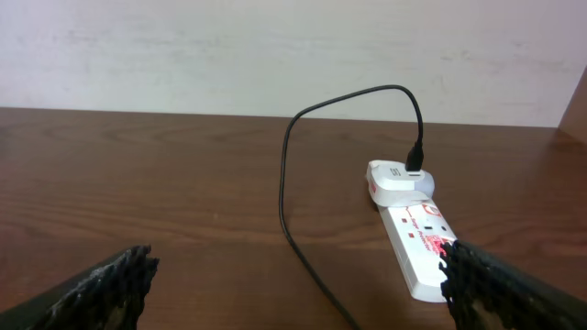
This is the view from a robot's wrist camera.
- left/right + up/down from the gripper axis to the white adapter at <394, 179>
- Right 0.117 m, down 0.085 m.
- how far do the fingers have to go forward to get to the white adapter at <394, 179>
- ~0.229 m.
